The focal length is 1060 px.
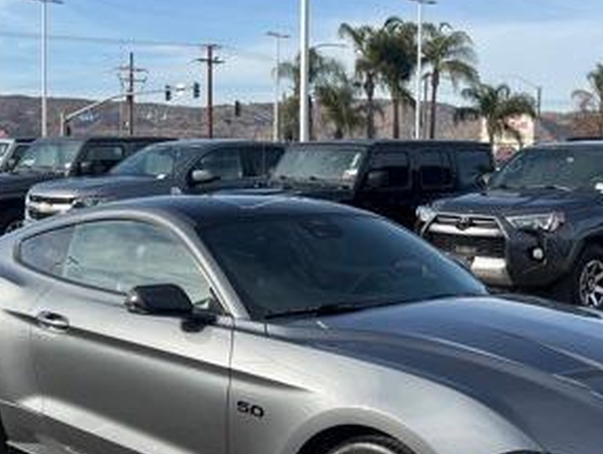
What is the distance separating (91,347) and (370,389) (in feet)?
5.35

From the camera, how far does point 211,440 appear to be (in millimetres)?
4099

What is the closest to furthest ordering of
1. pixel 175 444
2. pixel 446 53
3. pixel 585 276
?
pixel 175 444
pixel 585 276
pixel 446 53

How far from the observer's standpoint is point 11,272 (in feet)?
18.0

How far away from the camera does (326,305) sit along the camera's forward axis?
4346 millimetres

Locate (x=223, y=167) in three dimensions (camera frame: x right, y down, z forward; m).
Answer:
(-1.13, -0.88, 15.75)

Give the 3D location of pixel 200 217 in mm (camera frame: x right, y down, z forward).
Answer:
(-442, -41, 4760)

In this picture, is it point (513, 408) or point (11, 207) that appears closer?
point (513, 408)

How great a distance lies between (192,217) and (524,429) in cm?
203

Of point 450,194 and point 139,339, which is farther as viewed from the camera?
point 450,194

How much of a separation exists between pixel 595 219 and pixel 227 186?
594 centimetres

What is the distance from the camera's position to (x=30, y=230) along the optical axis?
5650 millimetres

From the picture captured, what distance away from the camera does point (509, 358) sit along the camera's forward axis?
3674 mm

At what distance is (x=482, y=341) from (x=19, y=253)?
108 inches

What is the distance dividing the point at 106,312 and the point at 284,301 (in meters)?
0.88

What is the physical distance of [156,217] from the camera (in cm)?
483

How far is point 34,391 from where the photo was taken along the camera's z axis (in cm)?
505

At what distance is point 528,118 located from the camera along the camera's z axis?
6092 cm

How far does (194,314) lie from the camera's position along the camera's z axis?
13.9ft

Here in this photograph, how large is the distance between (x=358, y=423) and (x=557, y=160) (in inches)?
344

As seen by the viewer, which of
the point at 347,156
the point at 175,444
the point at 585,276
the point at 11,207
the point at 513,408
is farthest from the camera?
the point at 11,207

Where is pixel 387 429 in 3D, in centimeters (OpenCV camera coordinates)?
(28, 66, 345)

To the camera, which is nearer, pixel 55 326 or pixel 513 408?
pixel 513 408
